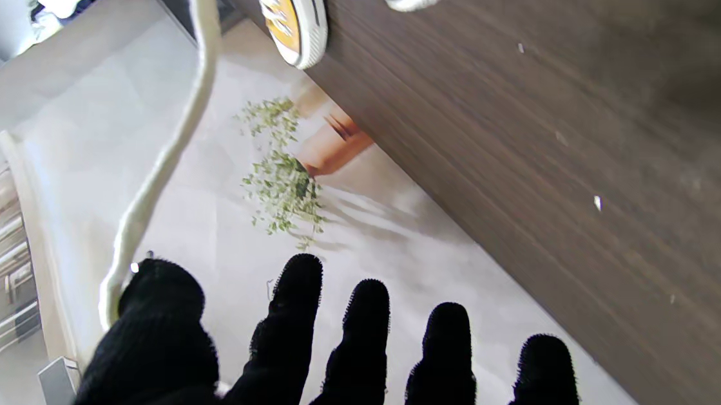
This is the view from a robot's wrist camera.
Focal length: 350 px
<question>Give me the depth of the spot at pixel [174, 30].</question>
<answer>about 0.696 m</answer>
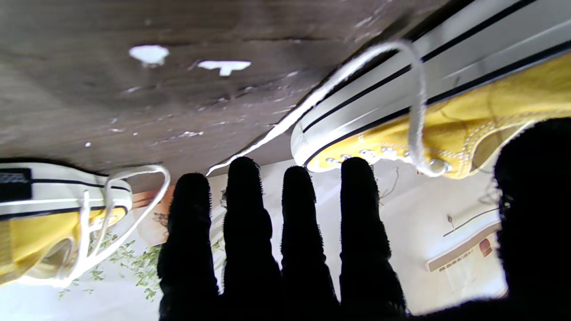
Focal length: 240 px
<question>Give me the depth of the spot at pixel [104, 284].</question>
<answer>about 0.409 m</answer>
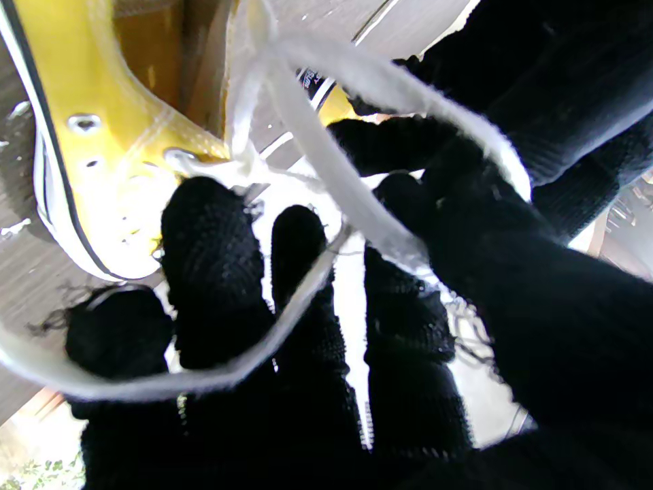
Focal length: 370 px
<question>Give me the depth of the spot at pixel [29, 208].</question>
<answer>about 0.166 m</answer>
